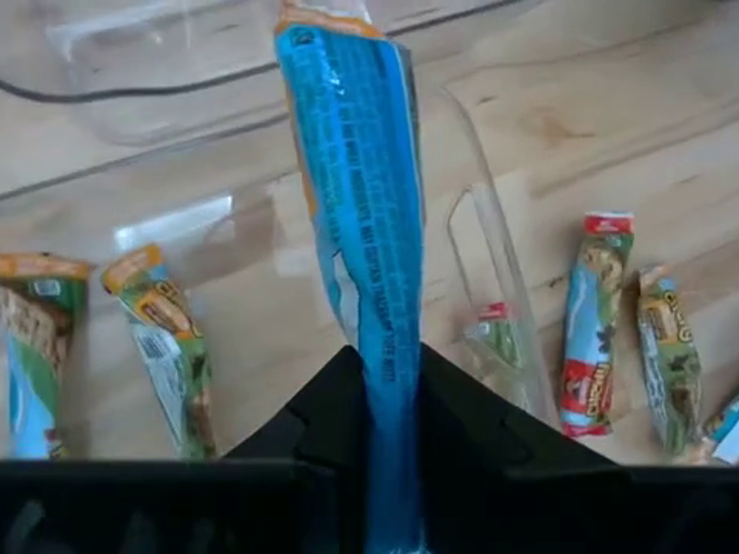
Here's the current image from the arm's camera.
Prompt: Estimate the camera's range to point [727, 340]. (Unit: centimetres) Just the number.
Response: 36

Prompt: Estimate the camera's range to point [46, 183]. (Unit: centimetres) Just the number.
Response: 23

Prompt: Estimate the camera's range to point [428, 414]. (Unit: centimetres) Just the number.
Response: 8

